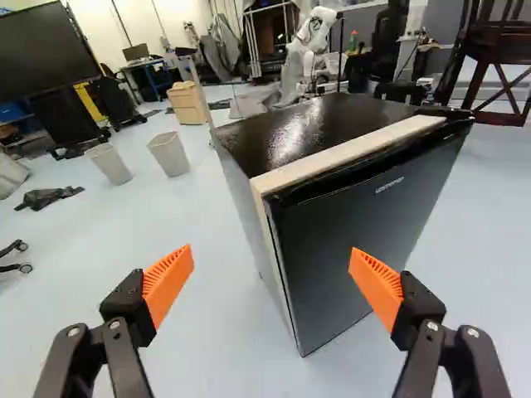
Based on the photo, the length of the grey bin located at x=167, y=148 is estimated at 0.4 meters.
